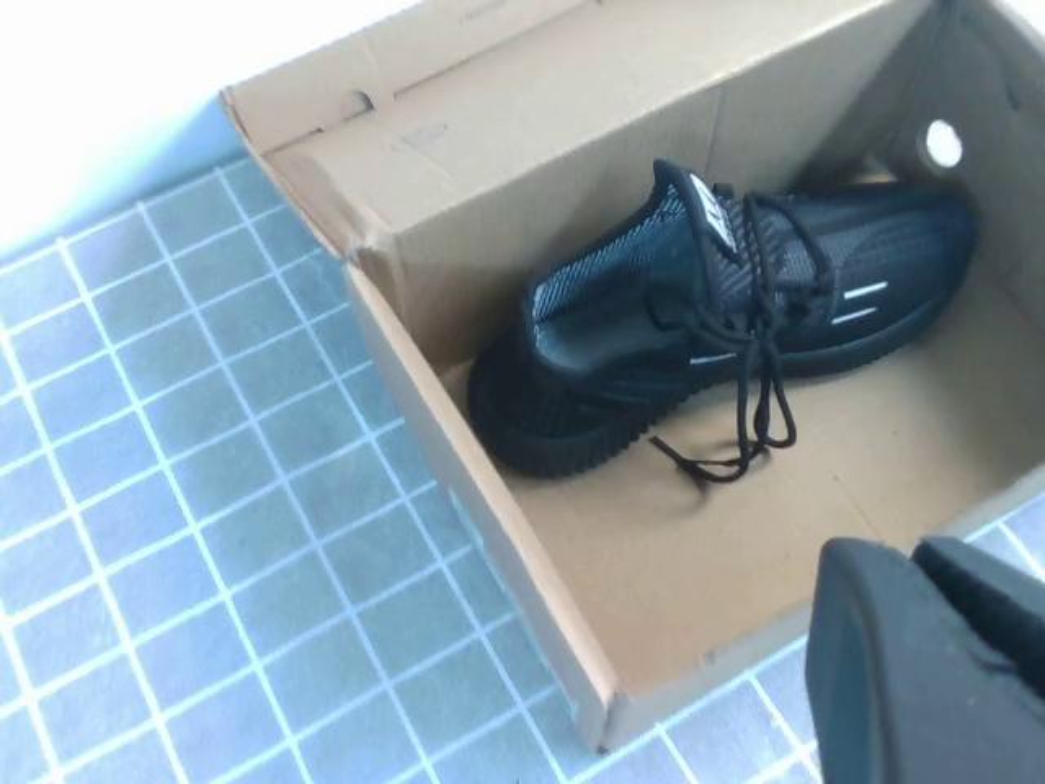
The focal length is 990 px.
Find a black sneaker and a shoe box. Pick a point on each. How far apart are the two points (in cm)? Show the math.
Black sneaker: at (712, 286), depth ≈ 43.9 cm
Shoe box: at (466, 139), depth ≈ 46.4 cm
Gap in the image plane ≈ 13.2 cm
Depth gap = 46.4 - 43.9 = 2.5 cm
Total distance = sqrt(gap in the image plane^2 + depth gap^2) = sqrt(13.2^2 + 2.5^2) = 13.4 cm
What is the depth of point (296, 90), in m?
0.56
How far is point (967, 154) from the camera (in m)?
0.50
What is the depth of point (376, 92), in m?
0.58
